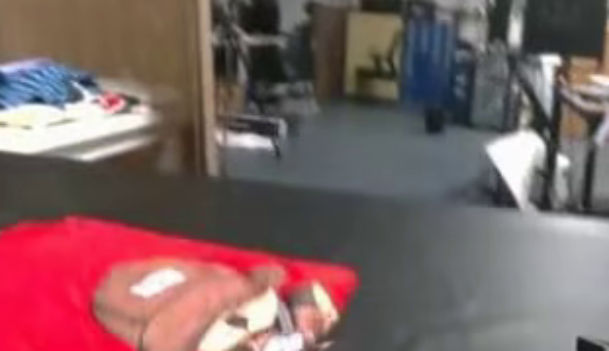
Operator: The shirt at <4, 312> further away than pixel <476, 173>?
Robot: No
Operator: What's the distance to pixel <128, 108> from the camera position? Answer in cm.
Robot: 131.1 centimeters
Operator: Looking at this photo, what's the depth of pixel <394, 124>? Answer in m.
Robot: 6.224 meters
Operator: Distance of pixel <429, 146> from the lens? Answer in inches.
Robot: 204.1 inches
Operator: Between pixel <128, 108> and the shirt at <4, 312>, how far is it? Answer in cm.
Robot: 96.4 centimeters
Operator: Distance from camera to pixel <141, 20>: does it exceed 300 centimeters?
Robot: No
